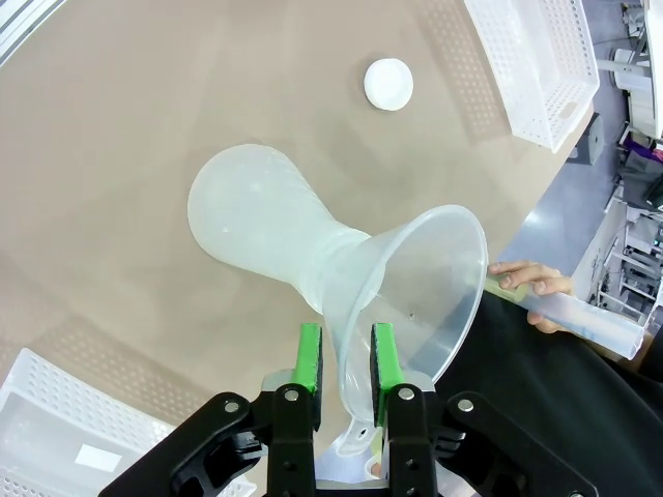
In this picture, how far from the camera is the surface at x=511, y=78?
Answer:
approximately 40.8 centimeters
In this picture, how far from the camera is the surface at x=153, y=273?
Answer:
approximately 29.6 centimeters
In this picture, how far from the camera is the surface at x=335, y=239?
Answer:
approximately 18.2 centimeters
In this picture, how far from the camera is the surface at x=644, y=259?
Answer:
approximately 422.8 centimeters
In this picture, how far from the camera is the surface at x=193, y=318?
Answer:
approximately 33.1 centimeters
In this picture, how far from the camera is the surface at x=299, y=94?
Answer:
approximately 31.2 centimeters
